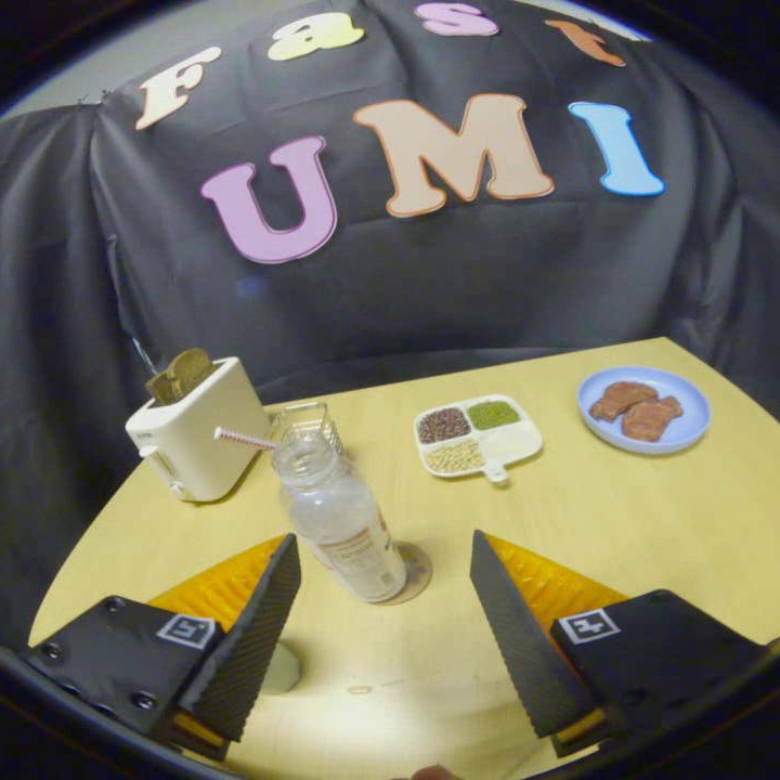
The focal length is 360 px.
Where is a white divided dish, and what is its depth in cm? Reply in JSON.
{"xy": [507, 442], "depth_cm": 43.4}
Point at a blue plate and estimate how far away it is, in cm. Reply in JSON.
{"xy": [685, 429], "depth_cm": 34.7}
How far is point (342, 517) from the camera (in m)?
0.204
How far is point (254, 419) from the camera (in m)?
0.577
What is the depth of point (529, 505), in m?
0.349
